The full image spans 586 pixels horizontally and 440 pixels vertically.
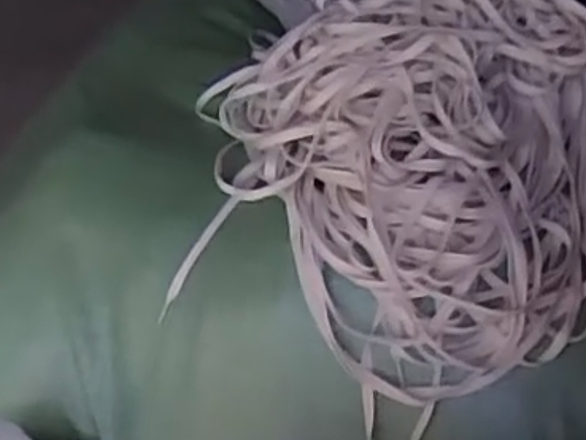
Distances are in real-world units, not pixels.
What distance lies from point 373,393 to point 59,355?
274 millimetres

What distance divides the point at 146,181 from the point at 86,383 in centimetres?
17.1

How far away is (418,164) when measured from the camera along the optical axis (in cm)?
63.6

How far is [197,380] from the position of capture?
70.0cm

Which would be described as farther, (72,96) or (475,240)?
(72,96)

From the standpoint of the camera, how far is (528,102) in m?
0.707

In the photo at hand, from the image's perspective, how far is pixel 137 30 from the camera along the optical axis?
40.91 inches

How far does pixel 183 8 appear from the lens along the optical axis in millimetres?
1084

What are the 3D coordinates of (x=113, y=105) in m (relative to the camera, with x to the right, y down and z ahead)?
(-0.178, -0.113, 0.906)

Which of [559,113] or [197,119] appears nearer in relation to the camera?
[559,113]

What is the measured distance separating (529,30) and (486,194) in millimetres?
175

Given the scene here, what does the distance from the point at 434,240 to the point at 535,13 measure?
0.804 feet

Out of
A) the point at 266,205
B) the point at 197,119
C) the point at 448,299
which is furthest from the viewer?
the point at 197,119

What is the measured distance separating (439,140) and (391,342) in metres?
0.146

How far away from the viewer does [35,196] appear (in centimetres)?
78.3

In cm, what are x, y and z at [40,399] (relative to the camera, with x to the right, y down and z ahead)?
(-21.0, 15.0, 76.4)

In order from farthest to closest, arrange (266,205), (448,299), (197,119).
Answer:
(197,119) > (266,205) > (448,299)

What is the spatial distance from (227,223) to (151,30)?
0.421 metres

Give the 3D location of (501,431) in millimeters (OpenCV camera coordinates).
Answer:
(143, 145, 617)

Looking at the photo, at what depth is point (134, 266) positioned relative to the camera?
2.324ft

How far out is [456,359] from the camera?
24.34 inches

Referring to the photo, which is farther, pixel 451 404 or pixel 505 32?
pixel 505 32

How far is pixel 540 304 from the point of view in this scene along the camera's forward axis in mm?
623
